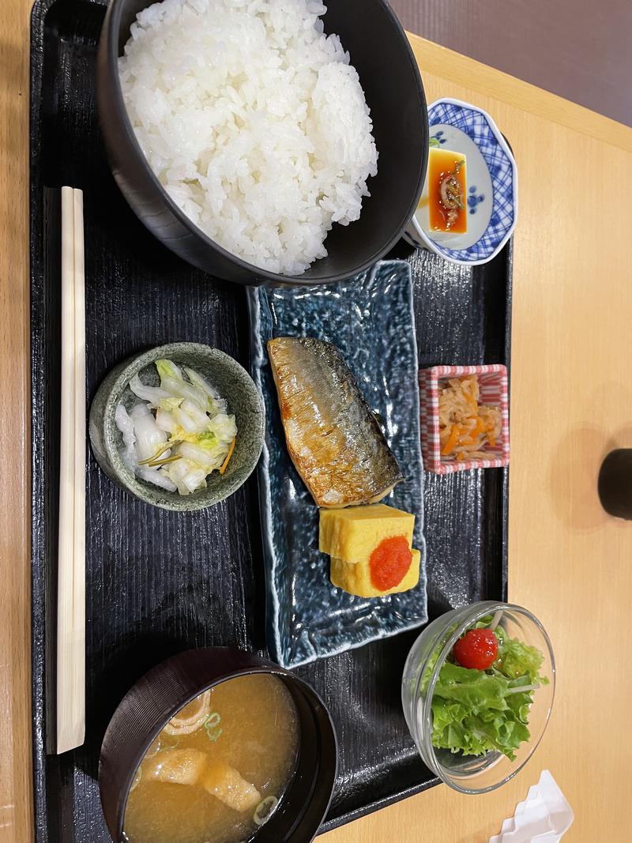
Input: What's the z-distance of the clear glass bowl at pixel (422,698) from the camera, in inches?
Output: about 13.6 inches
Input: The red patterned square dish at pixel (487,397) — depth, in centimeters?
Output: about 38.2 centimeters
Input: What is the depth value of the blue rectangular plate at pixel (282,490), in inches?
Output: about 13.4 inches
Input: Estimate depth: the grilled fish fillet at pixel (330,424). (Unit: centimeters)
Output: about 34.3 centimeters
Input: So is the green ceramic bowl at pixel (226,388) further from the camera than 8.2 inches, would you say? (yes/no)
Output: yes
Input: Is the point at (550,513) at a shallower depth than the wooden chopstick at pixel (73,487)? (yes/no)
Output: no
